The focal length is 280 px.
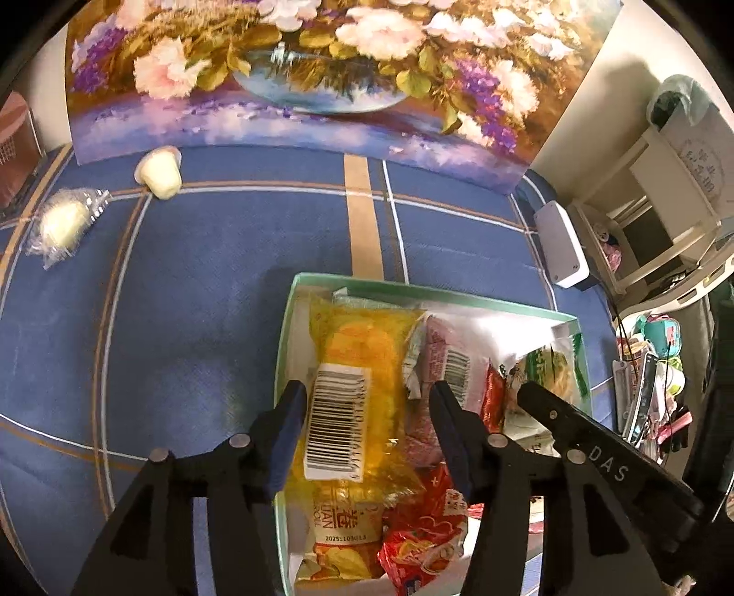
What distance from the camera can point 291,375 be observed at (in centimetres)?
15.7

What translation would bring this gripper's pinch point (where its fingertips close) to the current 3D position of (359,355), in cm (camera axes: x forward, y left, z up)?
(-1.5, 0.2, 1.8)

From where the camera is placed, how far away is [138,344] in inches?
5.86

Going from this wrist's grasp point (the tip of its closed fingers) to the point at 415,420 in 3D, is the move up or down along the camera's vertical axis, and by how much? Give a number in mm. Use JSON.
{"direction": "down", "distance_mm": 29}

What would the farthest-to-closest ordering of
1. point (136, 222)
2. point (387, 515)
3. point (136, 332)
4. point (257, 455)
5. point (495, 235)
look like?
point (495, 235) → point (136, 222) → point (136, 332) → point (387, 515) → point (257, 455)

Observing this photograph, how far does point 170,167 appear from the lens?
6.95 inches

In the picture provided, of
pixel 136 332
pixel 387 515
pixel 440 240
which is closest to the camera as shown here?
pixel 387 515

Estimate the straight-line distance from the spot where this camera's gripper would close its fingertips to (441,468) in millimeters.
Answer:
70

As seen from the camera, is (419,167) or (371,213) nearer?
(371,213)

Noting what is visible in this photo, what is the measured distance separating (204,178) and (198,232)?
6.8 centimetres

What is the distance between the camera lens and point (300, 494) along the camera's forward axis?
12.4cm

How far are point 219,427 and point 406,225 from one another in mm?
228

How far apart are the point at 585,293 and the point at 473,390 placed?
31.9cm

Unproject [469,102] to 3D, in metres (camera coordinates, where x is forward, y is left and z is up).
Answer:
(0.223, -0.111, 0.227)

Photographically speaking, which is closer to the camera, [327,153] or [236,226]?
[236,226]

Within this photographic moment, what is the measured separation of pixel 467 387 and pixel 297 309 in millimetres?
116

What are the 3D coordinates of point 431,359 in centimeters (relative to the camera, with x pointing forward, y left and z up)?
(17.6, -4.2, -2.9)

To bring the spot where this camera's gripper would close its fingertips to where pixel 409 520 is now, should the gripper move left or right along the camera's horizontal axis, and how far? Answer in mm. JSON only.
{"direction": "right", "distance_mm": 22}

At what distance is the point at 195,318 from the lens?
169mm

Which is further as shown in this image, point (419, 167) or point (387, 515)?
point (419, 167)

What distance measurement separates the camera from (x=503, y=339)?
0.24 metres

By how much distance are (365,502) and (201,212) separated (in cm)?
24.2

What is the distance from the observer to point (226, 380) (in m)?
0.16

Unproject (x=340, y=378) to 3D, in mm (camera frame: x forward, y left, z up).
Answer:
(112, 10, -26)

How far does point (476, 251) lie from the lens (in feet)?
0.89

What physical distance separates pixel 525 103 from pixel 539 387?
0.31m

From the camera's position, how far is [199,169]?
0.21m
